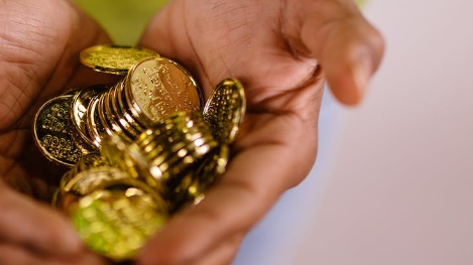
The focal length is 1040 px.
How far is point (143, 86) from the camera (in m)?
0.44
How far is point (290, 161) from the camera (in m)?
0.39
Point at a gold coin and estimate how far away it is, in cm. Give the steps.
Pixel: (117, 222)
Edge pixels: (73, 224), (165, 219)
Size in the image = √((165 − 73)² + (224 − 219)²) = 92 px
Real size ≈ 3.4 cm
Distance from the camera = focal length × real size / size in the image = 1040 × 3.4 / 92 = 38.4 cm
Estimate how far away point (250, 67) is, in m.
0.42
